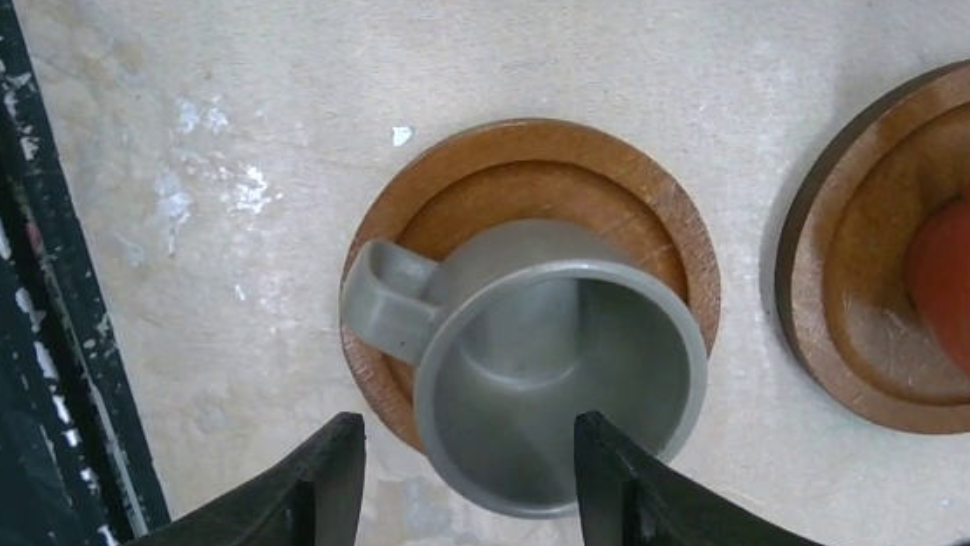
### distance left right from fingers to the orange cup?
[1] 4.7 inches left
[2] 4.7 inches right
2

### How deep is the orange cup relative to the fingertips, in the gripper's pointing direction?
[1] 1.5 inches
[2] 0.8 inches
1

